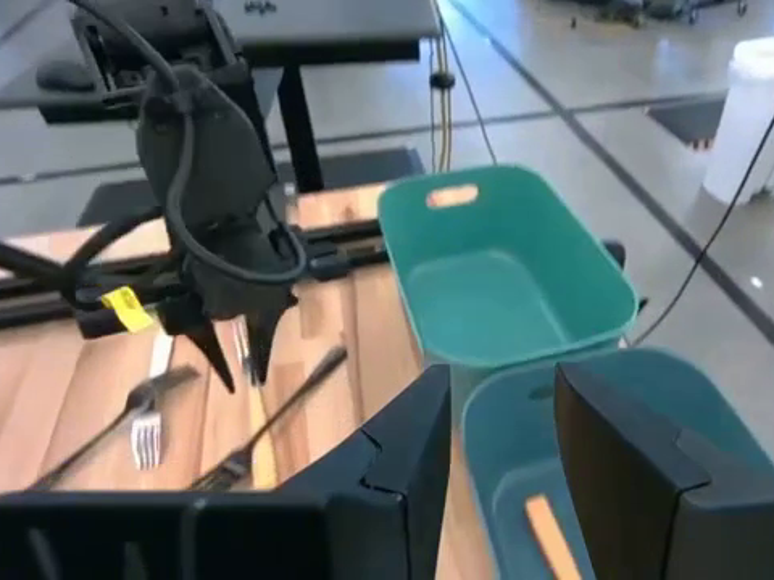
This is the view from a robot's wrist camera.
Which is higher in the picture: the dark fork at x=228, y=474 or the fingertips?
The fingertips are higher in the picture.
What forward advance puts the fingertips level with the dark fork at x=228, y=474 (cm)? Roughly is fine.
27 centimeters from the fingertips.
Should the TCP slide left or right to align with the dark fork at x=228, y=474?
That's left.
